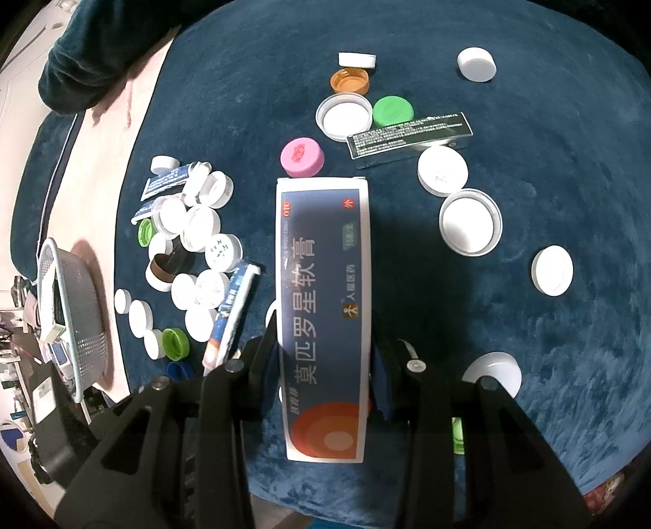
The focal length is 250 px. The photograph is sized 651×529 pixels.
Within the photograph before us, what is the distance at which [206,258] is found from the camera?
0.557 feet

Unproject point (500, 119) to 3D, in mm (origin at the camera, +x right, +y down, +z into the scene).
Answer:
(124, -99, 116)

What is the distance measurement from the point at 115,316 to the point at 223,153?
0.245 meters

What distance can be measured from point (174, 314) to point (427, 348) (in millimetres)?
204

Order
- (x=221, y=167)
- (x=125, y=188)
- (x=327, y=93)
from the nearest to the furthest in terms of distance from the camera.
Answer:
(x=327, y=93), (x=221, y=167), (x=125, y=188)

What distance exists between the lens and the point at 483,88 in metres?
0.118

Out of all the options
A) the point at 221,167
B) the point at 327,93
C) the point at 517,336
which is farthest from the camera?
the point at 221,167

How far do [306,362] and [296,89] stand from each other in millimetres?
192

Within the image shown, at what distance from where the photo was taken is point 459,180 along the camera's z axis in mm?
121

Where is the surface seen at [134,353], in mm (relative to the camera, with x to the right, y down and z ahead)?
(-219, 106, 219)

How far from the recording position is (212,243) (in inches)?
6.63

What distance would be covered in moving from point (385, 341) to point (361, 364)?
0.013 meters

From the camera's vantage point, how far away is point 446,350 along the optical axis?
12.7 centimetres

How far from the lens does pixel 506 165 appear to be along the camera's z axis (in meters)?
0.116

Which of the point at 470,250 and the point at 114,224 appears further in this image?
the point at 114,224

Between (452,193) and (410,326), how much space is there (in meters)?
0.080

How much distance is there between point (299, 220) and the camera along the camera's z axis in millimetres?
89

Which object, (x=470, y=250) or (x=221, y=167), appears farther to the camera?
(x=221, y=167)

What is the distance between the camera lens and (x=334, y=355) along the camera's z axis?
89 millimetres

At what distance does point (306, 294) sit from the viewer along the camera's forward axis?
0.292ft

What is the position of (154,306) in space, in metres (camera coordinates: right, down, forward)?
(-0.164, 0.042, 0.204)

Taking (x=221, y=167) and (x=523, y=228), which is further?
(x=221, y=167)
